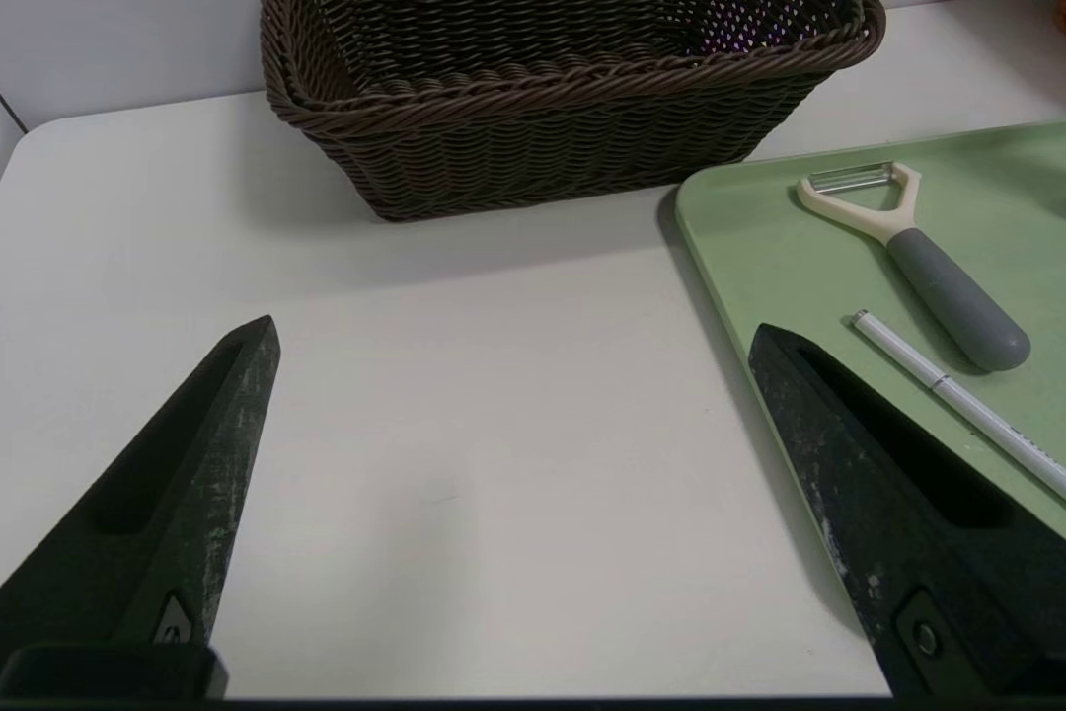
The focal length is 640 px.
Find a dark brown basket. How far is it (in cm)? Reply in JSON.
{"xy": [564, 119], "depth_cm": 30.6}
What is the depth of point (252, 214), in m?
0.395
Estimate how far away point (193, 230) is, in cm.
39.1
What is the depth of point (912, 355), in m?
0.293
